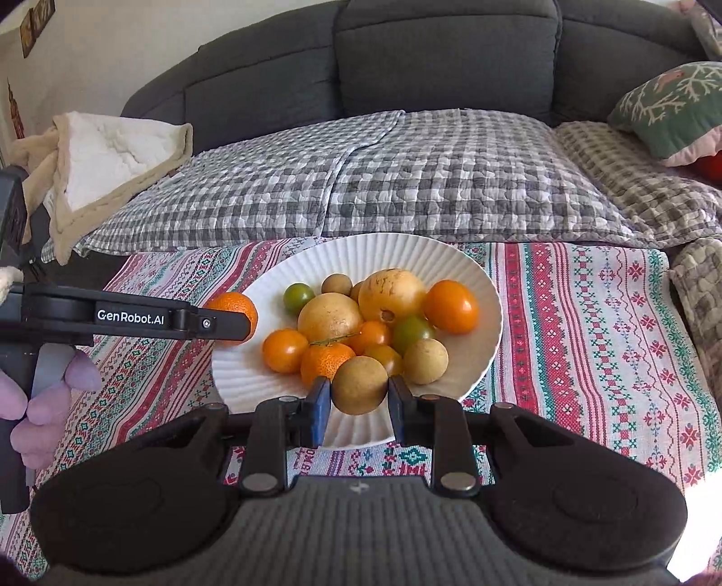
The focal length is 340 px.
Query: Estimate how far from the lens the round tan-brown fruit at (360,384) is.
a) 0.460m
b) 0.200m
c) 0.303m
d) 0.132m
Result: d
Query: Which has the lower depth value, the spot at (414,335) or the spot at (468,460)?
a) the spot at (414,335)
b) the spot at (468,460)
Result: b
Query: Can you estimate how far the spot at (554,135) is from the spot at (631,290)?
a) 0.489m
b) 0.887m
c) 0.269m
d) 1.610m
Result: a
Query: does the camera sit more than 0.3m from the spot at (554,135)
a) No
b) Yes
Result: b
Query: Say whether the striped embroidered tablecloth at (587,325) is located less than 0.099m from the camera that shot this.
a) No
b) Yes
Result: a
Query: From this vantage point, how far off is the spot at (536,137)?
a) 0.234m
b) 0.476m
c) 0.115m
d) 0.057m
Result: b
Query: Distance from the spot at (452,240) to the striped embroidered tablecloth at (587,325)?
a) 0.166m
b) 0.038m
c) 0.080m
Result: a
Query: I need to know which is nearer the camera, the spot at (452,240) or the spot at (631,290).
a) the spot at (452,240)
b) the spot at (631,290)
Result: b
